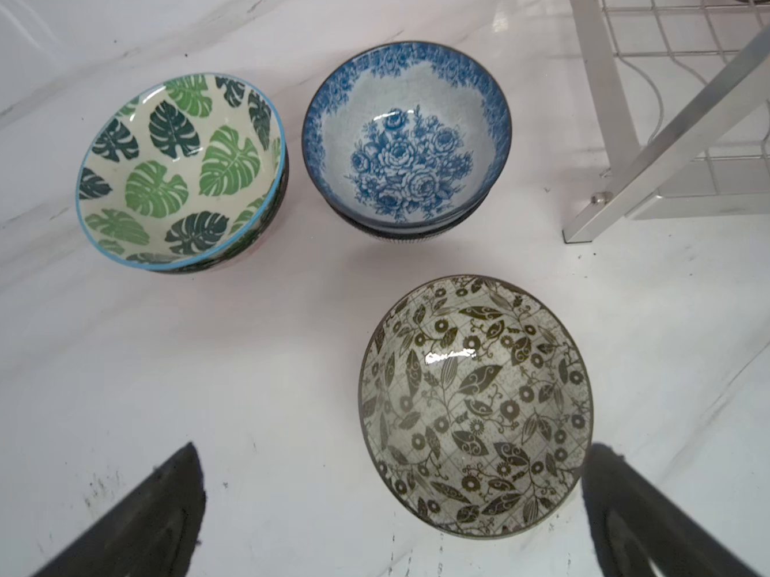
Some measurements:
Q: how far the blue-and-white bowl at pixel 407,136 from the green-leaf bowl at pixel 180,169
A rough figure will do.
A: Approx. 6 in
Q: Ignore everything else; how wide is the black-and-white floral bowl at pixel 475,408? A rough figure will do.
A: Approx. 4 in
Q: Is the black-and-white floral bowl at pixel 475,408 nearer the camera than the green-leaf bowl at pixel 180,169, or is it the reverse?
A: The black-and-white floral bowl
Q: What is the distance between the camera and the blue-and-white bowl at pixel 407,136? A rough figure will do.
A: Approx. 10 in
